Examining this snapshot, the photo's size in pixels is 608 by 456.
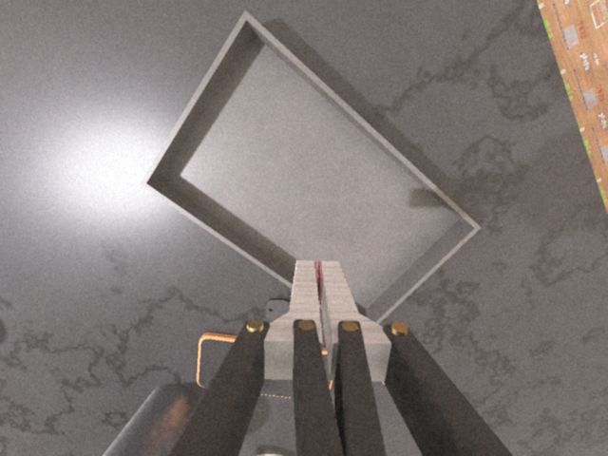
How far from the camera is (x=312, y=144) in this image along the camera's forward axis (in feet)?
0.72

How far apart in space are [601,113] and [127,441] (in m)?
1.65

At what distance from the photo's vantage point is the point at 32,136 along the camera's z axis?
0.710 ft

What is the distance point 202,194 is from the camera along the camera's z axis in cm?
23.0

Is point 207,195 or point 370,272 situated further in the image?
point 370,272

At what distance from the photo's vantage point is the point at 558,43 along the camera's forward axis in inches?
37.19

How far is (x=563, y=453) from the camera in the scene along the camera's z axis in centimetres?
35.0

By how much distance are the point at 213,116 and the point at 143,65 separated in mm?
61

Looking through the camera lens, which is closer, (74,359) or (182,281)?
(182,281)

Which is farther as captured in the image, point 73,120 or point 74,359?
point 74,359

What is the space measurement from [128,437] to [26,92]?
303 mm

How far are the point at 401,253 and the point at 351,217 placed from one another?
0.06 m

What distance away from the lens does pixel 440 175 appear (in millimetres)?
231

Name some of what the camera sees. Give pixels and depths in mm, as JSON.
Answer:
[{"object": "key", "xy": [276, 308], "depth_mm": 269}, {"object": "cup", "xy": [156, 423], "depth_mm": 256}, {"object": "tray", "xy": [302, 178], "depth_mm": 227}]

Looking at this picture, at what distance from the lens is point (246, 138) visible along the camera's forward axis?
0.22 m

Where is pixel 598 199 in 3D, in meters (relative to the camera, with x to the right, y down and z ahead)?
(0.266, -0.025, 0.239)

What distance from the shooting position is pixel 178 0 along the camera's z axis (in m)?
0.19

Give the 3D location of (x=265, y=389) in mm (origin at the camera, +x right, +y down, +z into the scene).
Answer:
(-43, 180, 297)
